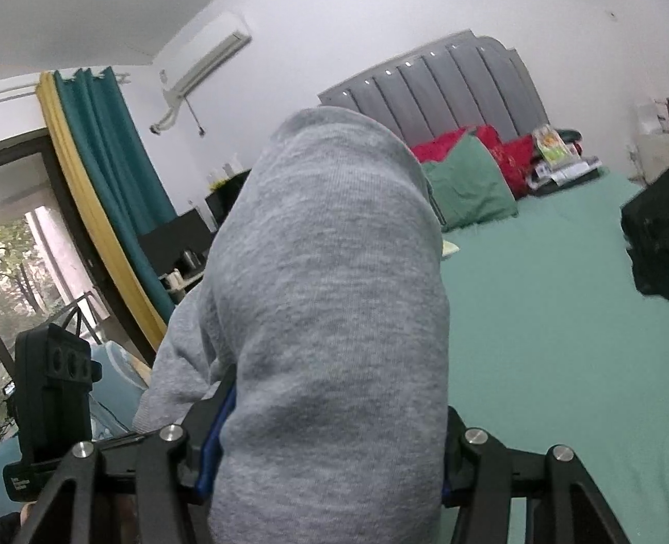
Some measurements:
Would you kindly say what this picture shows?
It shows a grey garment held up close to the camera by a black gripper in a bedroom.
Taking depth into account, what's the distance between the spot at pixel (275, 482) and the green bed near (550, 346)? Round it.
The distance is about 22 inches.
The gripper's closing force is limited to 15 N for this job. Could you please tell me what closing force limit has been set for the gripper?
15 N
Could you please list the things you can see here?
A grey garment, black gripper parts, a bed, pillows, a headboard, curtains, a glass door and an air conditioner.
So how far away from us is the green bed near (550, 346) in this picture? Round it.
Approximately 18 inches.
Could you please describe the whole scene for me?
A grey fabric garment fills the middle of the view, with black gripper parts along the bottom edge. Behind it is a bedroom with a green-covered bed, a grey padded headboard, and red and green pillows. On the left are teal and yellow curtains beside a glass door, with a white air conditioner high on the wall.
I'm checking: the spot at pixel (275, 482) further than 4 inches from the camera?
No
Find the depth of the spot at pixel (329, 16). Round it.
Roughly 65 inches.
